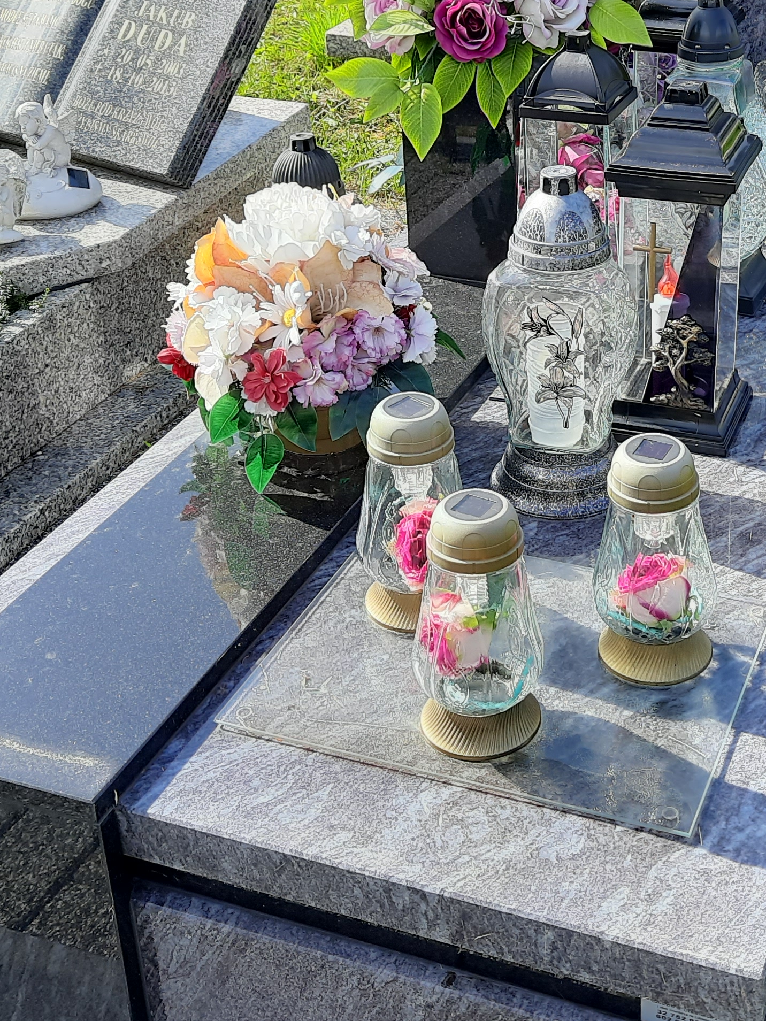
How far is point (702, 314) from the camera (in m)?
1.551
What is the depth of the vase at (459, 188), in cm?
205.9
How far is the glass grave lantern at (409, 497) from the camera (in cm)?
151.5
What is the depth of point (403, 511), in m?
1.458
